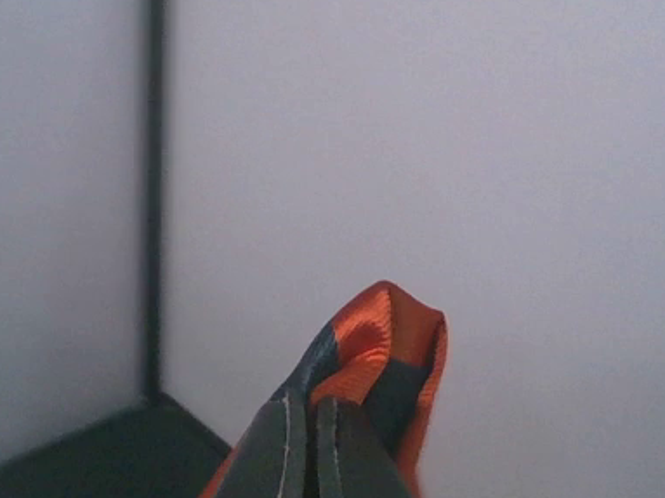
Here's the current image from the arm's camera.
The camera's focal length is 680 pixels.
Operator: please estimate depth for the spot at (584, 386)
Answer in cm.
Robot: 64.3
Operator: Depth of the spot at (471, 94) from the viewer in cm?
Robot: 64.3
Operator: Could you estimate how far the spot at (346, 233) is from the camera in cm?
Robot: 80.7
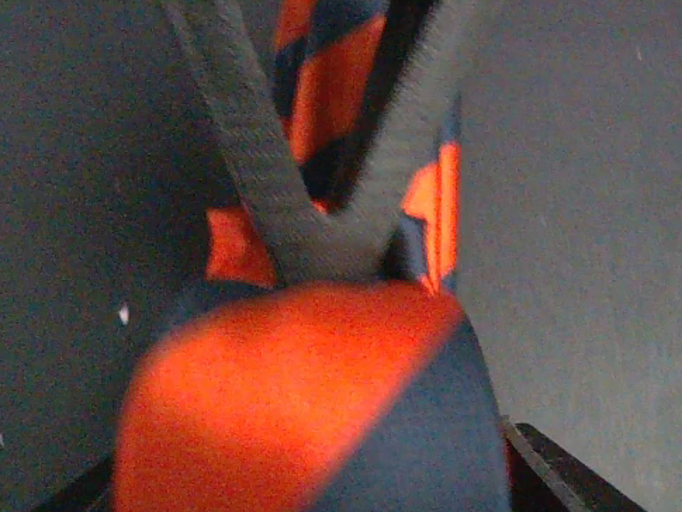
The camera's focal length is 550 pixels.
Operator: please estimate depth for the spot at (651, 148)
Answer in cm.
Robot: 13.9
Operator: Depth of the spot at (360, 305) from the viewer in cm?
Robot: 7.1
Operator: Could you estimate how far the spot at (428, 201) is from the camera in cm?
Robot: 8.7
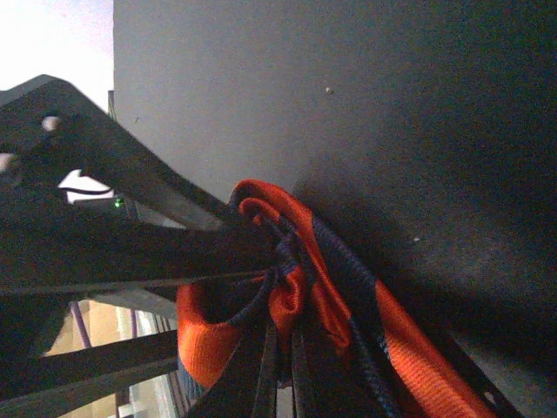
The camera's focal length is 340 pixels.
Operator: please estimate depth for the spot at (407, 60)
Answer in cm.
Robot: 7.2
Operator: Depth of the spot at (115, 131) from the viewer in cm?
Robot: 9.9
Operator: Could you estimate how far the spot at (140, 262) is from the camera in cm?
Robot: 7.7
